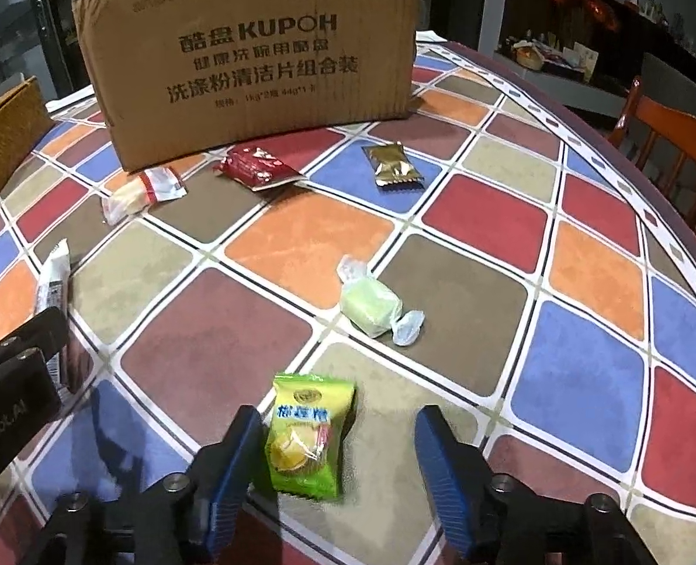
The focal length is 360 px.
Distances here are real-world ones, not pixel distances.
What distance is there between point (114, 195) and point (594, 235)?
317 mm

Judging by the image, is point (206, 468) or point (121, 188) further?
point (121, 188)

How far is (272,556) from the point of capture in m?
0.090

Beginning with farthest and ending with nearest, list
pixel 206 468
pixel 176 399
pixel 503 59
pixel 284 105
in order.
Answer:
pixel 503 59 > pixel 284 105 > pixel 176 399 > pixel 206 468

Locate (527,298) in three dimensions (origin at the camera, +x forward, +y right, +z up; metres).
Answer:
(0.160, 0.087, -0.006)

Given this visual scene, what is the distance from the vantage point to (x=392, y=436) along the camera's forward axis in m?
0.119

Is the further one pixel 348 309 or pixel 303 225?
pixel 303 225

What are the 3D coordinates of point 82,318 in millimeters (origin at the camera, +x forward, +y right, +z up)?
(149, -137, -15)

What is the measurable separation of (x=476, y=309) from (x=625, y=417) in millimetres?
90

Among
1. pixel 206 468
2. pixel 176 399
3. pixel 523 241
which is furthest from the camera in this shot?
pixel 523 241

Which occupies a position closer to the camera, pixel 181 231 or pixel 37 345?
pixel 37 345

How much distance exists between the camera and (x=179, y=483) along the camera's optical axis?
0.226 feet

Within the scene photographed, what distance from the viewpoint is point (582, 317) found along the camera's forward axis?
0.501 ft

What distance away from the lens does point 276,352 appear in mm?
141

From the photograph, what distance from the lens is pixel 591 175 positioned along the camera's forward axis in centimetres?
24.5

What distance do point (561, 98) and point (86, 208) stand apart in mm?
2603

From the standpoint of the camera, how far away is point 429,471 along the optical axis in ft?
0.312

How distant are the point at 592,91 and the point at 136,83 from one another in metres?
2.744

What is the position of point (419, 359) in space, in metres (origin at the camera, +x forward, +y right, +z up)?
(0.140, 0.029, -0.030)

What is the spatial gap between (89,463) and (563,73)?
8.748 ft

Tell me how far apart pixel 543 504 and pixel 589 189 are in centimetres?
25.6

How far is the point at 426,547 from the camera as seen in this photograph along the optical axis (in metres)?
0.093

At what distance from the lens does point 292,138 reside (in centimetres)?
25.4
